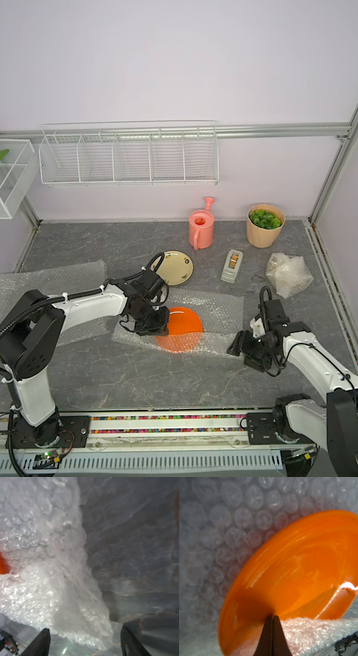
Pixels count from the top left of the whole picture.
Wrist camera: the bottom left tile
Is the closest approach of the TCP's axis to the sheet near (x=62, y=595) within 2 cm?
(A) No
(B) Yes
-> (A)
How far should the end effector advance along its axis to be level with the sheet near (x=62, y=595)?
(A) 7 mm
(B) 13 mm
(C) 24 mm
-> (C)
